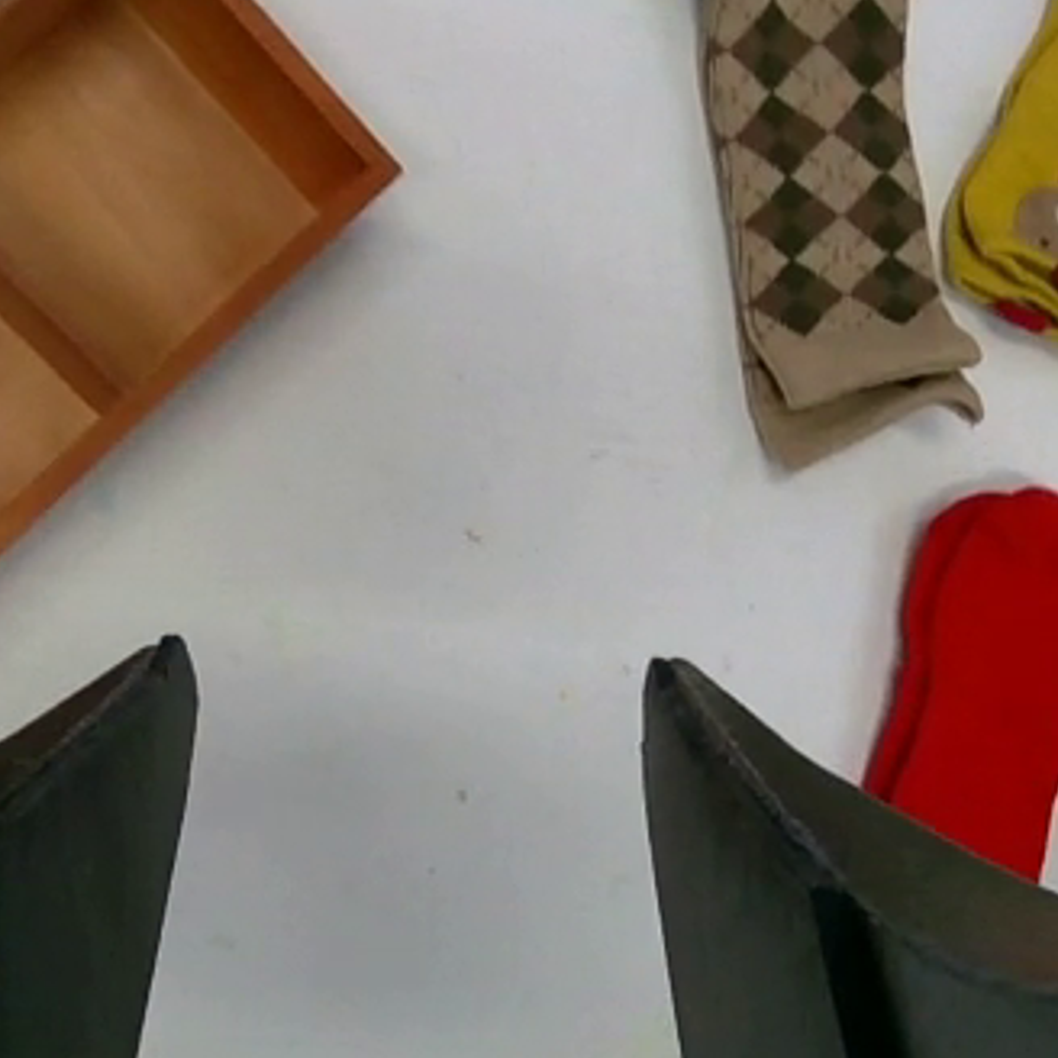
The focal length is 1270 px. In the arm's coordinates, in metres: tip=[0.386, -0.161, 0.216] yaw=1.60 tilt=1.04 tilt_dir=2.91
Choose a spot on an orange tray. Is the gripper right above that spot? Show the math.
Orange tray: pixel (304, 130)
Spot straight below the gripper: (143, 667)
Offset right in the image ≈ 0.030 m
Offset up in the image ≈ 0.138 m
Image right, in the arm's axes = (cos(yaw), sin(yaw)) = (cos(1.60), sin(1.60)) = (-0.029, 1.000)
Image up, in the arm's axes = (-sin(yaw), cos(yaw)) = (-1.000, -0.029)
Move = offset right × image right + offset up × image up = 0.030 × (-0.029, 1.000) + 0.138 × (-1.000, -0.029) = (-0.139, 0.026) m
New position = tip + move = (0.386, -0.161) + (-0.139, 0.026) = (0.247, -0.135) m
Length of the move = √((-0.139)² + 0.026²) = 0.141 m
Lined up (within 0.02 m)? 0.141 ≥ 0.02, so no
